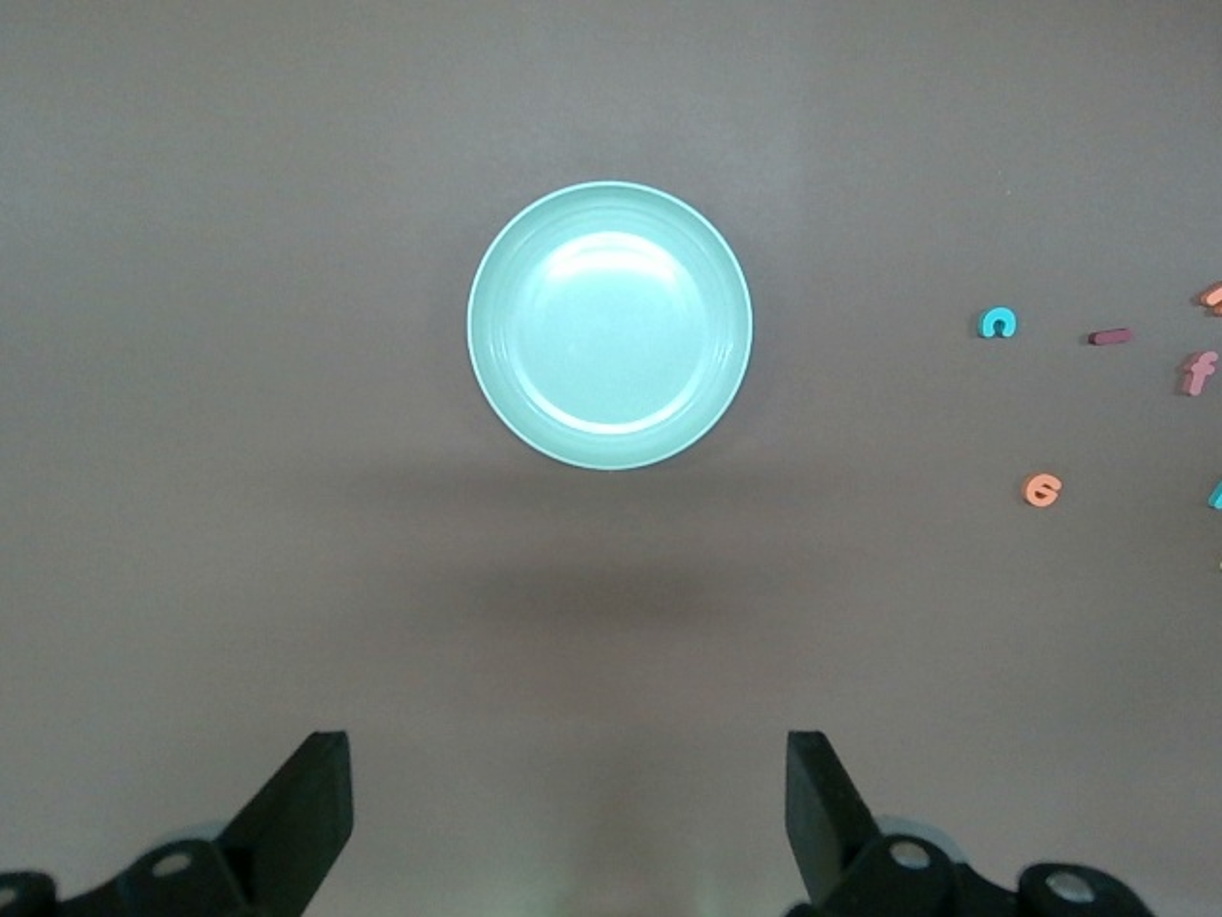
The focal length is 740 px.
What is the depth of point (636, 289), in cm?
52.8
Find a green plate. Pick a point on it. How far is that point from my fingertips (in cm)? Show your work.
Where the fingertips would meet: pixel (570, 746), depth: about 16.4 cm
Green plate: pixel (608, 310), depth: about 53.0 cm
Forward = object depth - fingertip depth = 53.0 - 16.4 = 36.6 cm
Right of the fingertips: about 0.4 cm
Down from the fingertips: about -17.4 cm
Straight-line distance = sqrt(forward^2 + right^2 + down^2) = sqrt(36.6^2 + 0.4^2 + (-17.4)^2) = 40.5 cm
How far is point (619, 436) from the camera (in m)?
0.541
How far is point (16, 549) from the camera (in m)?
0.565
